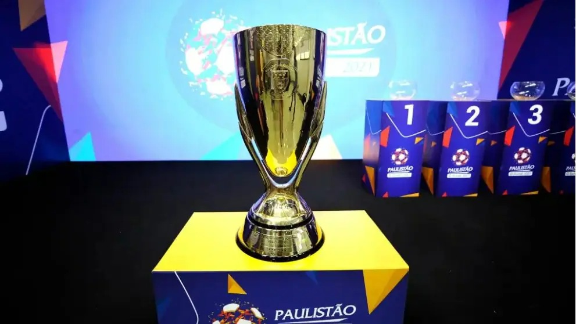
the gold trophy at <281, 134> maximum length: 0.581m
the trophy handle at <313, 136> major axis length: 0.281m
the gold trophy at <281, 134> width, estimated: 0.194m
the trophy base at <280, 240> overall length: 0.226m
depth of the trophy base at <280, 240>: 0.986m
